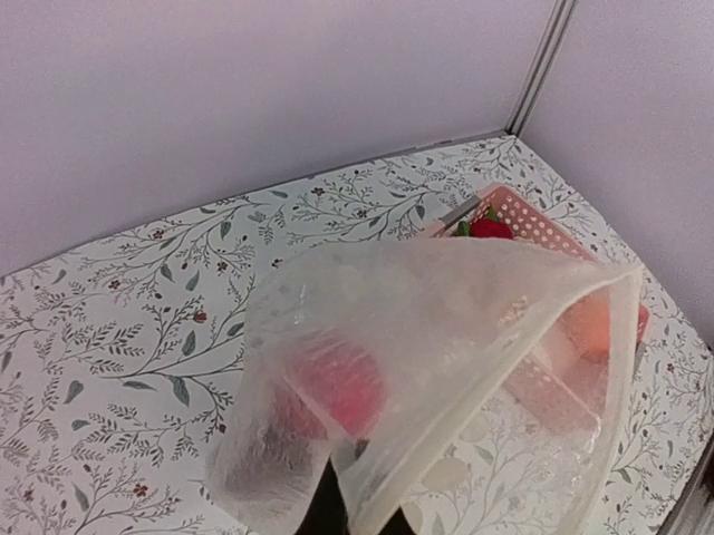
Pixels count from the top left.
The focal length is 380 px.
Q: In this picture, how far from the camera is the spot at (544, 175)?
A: The depth is 27.0 inches.
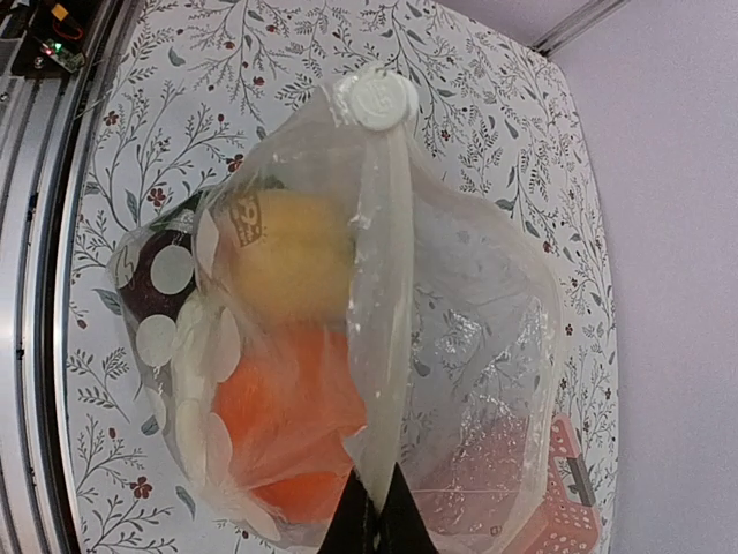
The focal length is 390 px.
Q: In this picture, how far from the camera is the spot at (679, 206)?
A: The depth is 18.0 inches.
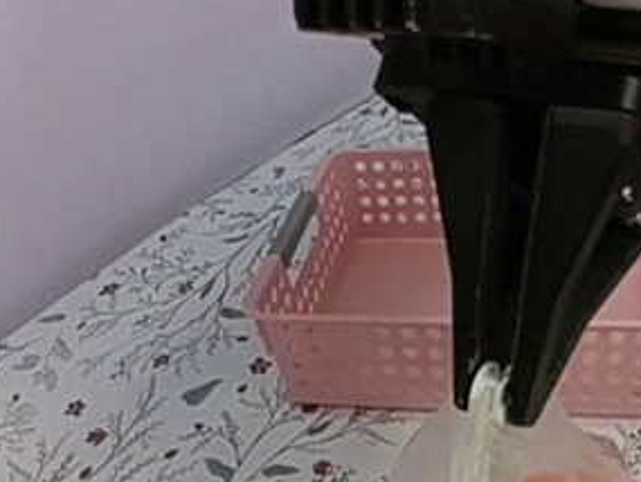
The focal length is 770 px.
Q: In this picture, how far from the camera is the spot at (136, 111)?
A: The depth is 27.6 inches.
